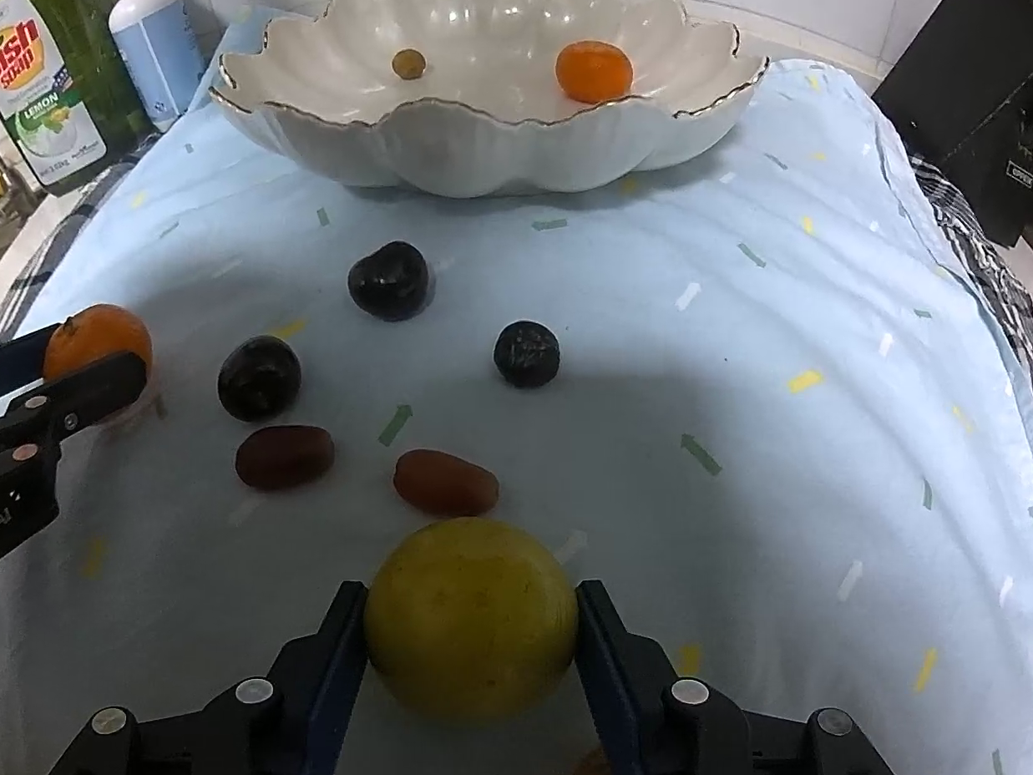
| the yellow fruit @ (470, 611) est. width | 4.4 centimetres |
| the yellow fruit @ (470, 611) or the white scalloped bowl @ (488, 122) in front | the yellow fruit |
